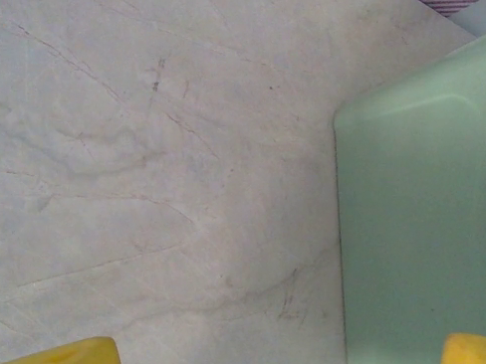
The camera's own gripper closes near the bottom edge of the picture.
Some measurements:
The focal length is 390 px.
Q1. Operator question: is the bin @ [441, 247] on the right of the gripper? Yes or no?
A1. Yes

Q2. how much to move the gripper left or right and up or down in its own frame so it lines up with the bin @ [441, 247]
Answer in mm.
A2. 110 millimeters to the right, then 65 millimeters down

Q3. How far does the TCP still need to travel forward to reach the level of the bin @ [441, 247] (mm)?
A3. 154 millimeters

